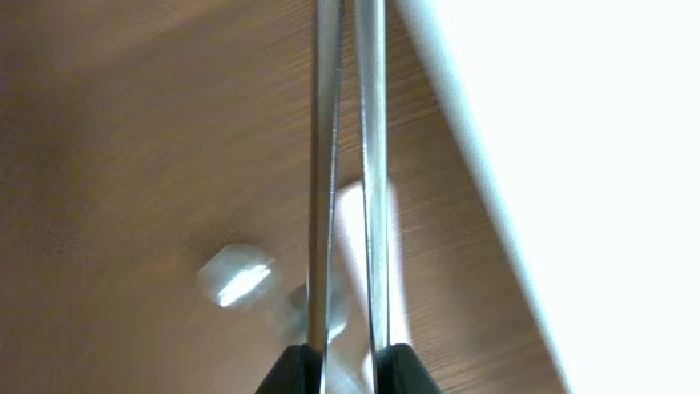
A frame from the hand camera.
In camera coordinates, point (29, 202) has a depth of 27 centimeters.
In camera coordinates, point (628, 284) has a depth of 24 centimeters.
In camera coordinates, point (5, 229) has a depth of 27 centimeters.
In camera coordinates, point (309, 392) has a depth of 8 centimeters.
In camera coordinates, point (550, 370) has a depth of 25 centimeters.
